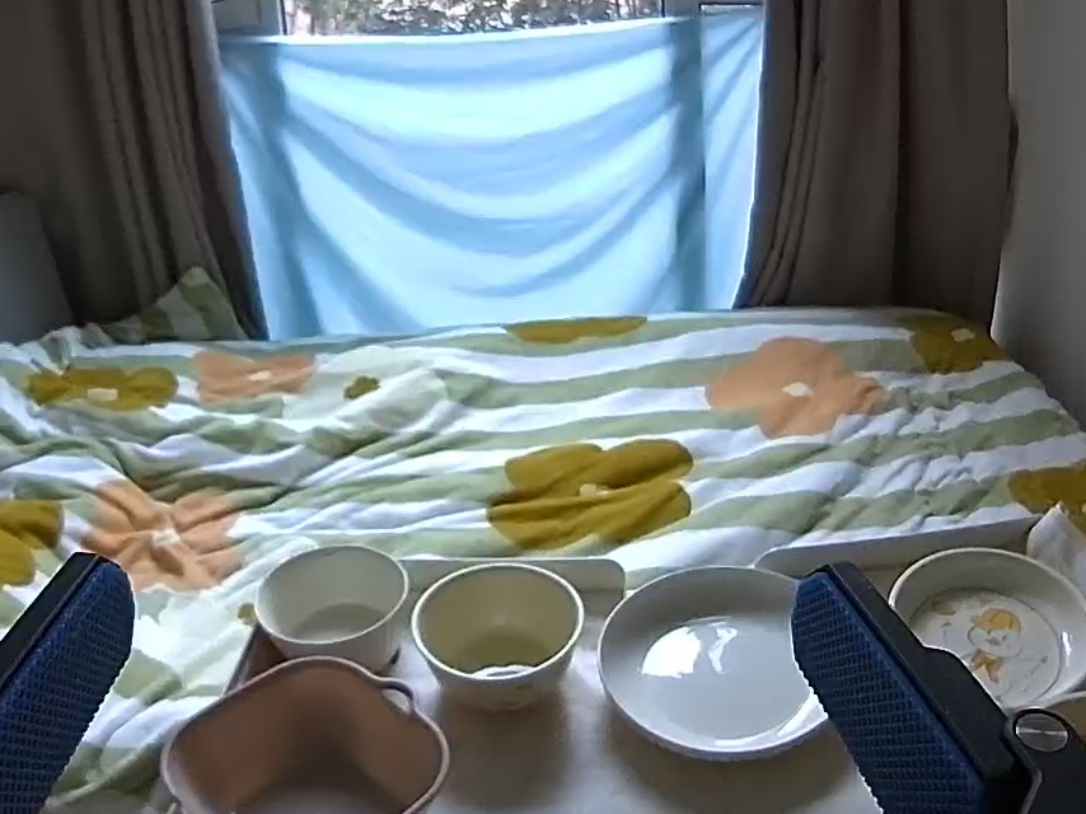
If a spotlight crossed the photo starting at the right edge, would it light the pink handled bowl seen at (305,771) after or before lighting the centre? after
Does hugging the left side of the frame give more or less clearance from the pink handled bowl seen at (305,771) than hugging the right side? less
